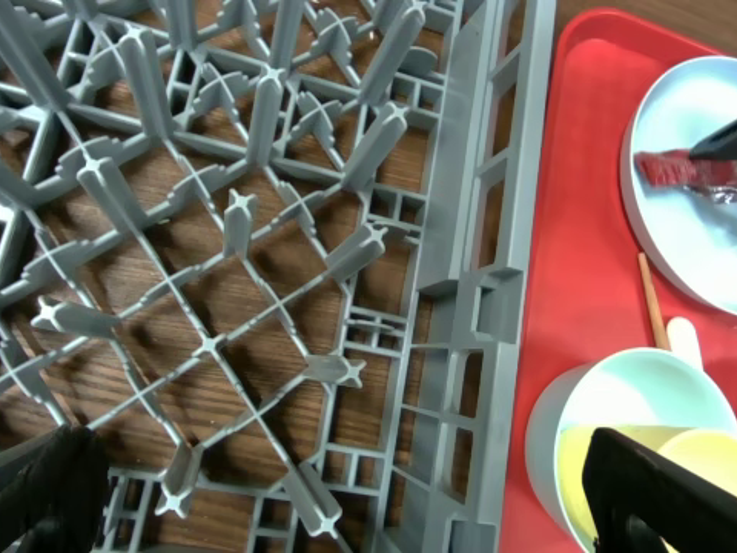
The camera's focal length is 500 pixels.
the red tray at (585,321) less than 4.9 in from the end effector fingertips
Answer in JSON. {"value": false}
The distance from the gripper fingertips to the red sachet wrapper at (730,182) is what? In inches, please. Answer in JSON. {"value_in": 14.8}
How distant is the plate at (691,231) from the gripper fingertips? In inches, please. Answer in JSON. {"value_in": 13.5}
